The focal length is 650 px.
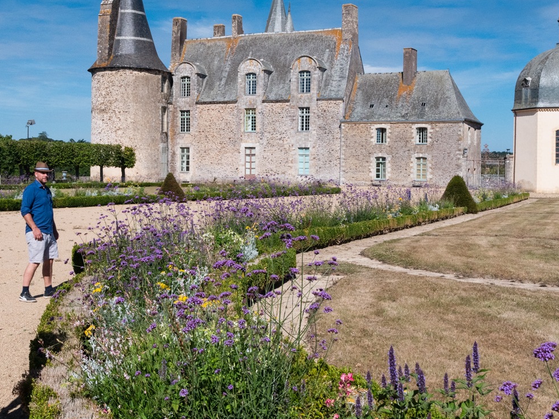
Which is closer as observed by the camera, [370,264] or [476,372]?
[476,372]

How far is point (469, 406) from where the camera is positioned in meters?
2.27

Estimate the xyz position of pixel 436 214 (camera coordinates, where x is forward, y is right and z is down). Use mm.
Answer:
(16013, 3753, 122)

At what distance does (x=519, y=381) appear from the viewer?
14.6 ft

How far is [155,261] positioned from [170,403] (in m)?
2.50

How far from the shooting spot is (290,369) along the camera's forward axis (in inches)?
124

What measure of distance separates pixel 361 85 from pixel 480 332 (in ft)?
87.2

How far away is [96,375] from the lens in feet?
11.1

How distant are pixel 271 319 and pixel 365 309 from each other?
3.23 m

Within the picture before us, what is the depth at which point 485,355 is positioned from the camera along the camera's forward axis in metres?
5.00

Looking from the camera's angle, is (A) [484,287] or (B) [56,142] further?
(B) [56,142]

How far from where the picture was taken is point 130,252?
552 cm

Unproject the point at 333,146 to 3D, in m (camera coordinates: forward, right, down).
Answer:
(30.73, 2.50, -2.94)

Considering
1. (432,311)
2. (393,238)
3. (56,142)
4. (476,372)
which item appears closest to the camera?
(476,372)

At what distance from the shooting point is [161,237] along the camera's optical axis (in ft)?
20.0

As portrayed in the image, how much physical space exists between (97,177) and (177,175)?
14.6ft

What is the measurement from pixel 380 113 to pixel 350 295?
23997 millimetres

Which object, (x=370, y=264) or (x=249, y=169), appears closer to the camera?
(x=370, y=264)

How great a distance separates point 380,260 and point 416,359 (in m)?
4.55

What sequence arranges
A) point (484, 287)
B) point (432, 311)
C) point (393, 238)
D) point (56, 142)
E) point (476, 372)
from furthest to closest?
point (56, 142)
point (393, 238)
point (484, 287)
point (432, 311)
point (476, 372)

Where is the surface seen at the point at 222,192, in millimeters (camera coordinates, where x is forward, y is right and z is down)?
(17393, -1553, -471)

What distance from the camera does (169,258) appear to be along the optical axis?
5930mm

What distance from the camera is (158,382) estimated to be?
296 centimetres
